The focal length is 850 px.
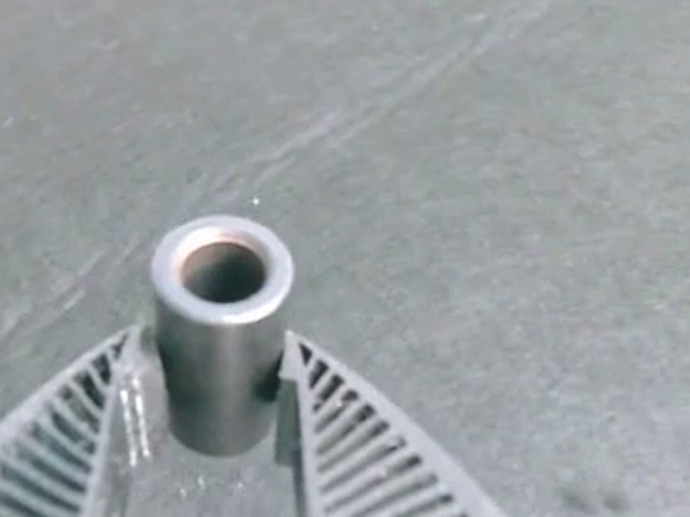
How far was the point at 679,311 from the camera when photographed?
0.924 ft

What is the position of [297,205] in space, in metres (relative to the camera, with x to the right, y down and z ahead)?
(-0.017, -0.019, 0.302)

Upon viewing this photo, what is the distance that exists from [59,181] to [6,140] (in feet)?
0.105

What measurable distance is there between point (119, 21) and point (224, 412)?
0.278 m

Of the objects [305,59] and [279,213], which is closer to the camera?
[279,213]

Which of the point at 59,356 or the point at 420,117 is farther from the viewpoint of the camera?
the point at 420,117

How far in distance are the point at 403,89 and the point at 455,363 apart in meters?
0.122

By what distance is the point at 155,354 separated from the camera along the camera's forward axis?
12.0cm

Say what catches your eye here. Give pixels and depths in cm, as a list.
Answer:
- sleeve (222, 320): 10.8 cm

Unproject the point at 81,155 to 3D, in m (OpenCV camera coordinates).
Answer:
(-0.100, -0.039, 0.314)

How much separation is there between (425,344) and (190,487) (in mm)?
84

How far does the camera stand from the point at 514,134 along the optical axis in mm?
324

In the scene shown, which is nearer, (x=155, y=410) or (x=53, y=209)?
(x=155, y=410)

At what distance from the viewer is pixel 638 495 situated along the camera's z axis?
0.247 m

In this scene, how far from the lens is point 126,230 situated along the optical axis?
29.4 centimetres

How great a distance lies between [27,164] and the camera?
31.0cm

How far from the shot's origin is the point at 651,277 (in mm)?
289

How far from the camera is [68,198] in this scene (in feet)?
0.989
